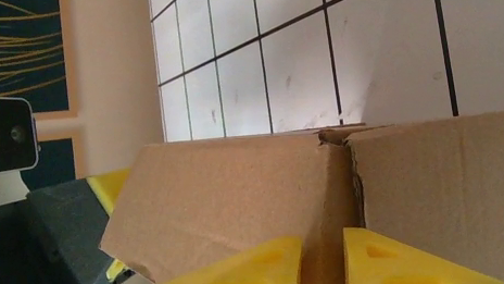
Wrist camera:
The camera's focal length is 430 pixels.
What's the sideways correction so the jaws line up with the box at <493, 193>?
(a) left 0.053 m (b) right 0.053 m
b
